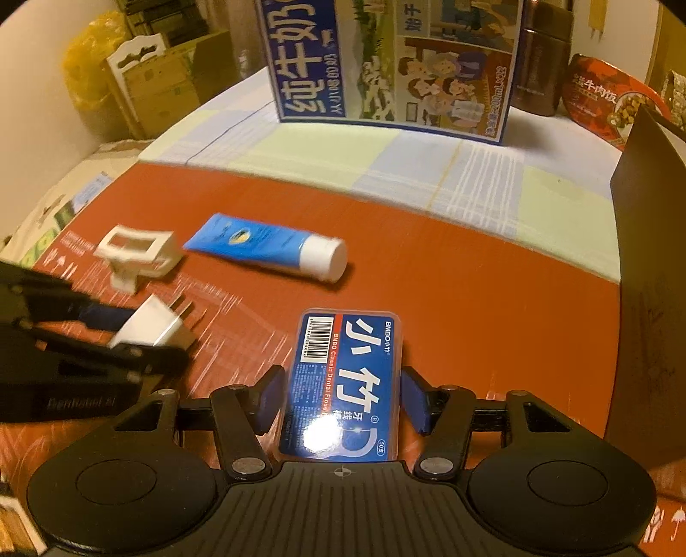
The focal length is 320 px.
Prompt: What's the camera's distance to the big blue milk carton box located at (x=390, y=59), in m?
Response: 0.263

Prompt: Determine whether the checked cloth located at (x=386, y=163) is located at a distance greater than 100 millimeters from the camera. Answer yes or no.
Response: Yes

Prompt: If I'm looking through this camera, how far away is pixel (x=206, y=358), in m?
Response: 0.189

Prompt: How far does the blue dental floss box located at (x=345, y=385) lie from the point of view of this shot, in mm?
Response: 127

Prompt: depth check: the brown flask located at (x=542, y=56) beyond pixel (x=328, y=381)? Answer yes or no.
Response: Yes

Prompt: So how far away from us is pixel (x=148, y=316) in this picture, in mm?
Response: 178

